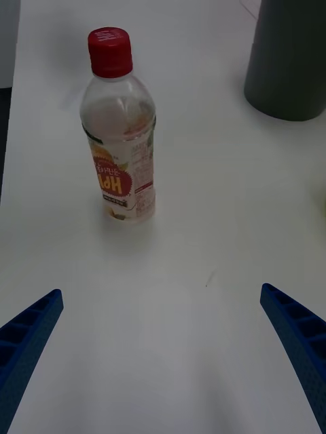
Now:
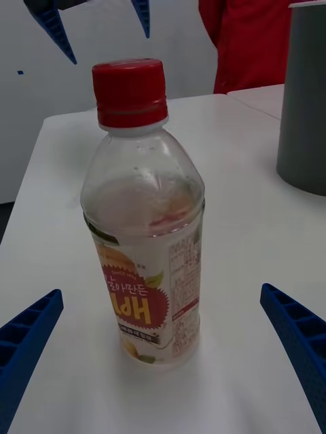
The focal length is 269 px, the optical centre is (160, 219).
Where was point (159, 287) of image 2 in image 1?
[125, 171]
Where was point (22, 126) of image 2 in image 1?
out of view
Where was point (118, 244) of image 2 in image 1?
[102, 144]
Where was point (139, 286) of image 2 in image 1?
[114, 169]
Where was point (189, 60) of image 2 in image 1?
out of view
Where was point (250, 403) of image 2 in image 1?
[179, 244]
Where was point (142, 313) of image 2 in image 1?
[116, 187]
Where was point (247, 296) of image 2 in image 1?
[192, 187]
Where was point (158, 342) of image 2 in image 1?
[126, 206]
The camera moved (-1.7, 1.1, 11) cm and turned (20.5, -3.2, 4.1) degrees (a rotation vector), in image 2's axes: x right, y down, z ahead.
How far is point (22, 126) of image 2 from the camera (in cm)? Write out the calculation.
Same point in image 1: out of view, so can't triangulate
Depth: about 146.4 cm
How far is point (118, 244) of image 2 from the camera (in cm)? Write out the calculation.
Same point in image 1: (102, 144)
Lens distortion: small
With the camera's turn undone = (102, 144) rotated by (-20.5, 3.2, -4.1) degrees = (118, 246)
Parallax in y = 246 - 244 = 2 px, too small to triangulate
Depth: about 12.9 cm
